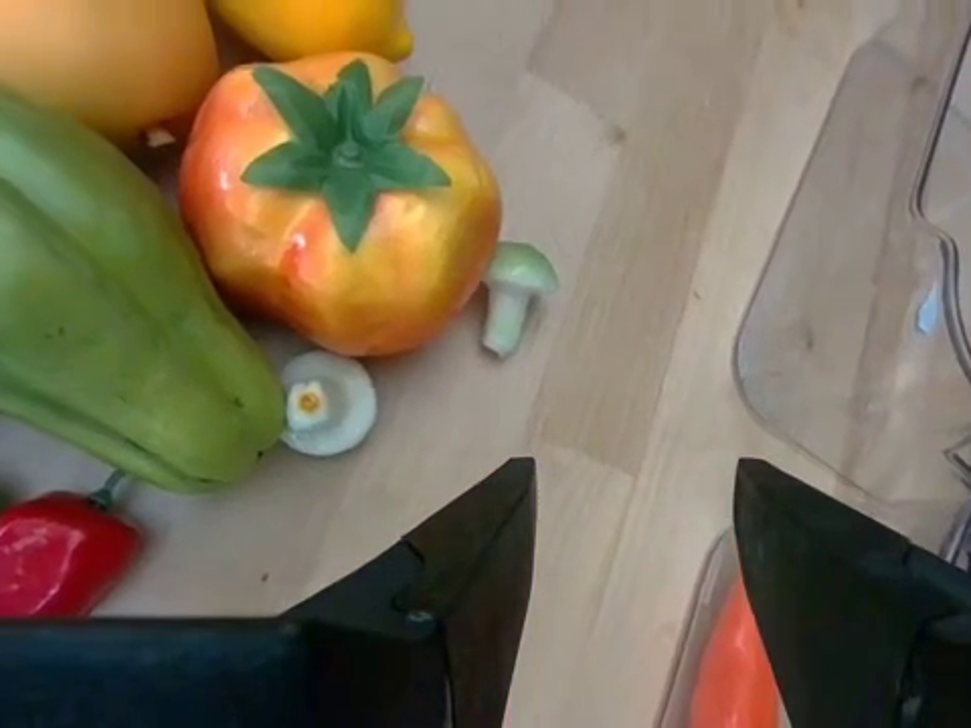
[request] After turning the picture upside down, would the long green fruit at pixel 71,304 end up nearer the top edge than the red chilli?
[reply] No.
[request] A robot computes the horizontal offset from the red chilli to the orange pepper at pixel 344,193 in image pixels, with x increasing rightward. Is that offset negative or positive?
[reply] Positive.
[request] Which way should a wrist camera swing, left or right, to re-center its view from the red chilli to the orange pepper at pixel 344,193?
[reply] Right.
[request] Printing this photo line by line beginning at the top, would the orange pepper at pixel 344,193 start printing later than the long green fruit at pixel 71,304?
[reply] No.
